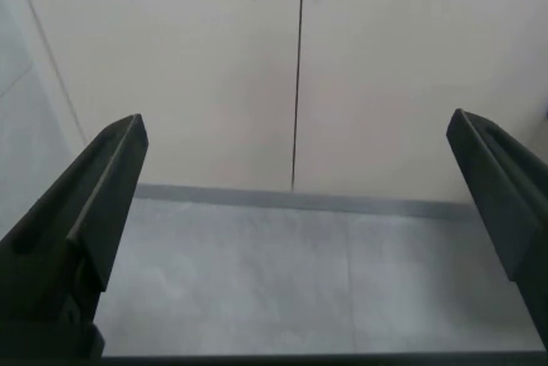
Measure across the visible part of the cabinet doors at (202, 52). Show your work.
Actual size ≈ 39.7 cm
Endpoints: (50, 52), (297, 52)
Size in the image = 297 − 50 = 247 px
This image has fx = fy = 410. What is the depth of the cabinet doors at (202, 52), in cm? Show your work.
Distance from the camera = focal length × actual size / size in the image = 410 × 39.7 / 247 = 65.9 cm
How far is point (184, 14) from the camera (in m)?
0.601
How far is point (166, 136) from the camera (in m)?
0.773
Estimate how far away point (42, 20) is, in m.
0.625
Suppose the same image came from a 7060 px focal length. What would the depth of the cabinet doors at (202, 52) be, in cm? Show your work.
Distance from the camera = focal length × actual size / size in the image = 7060 × 39.7 / 247 = 1134.7 cm
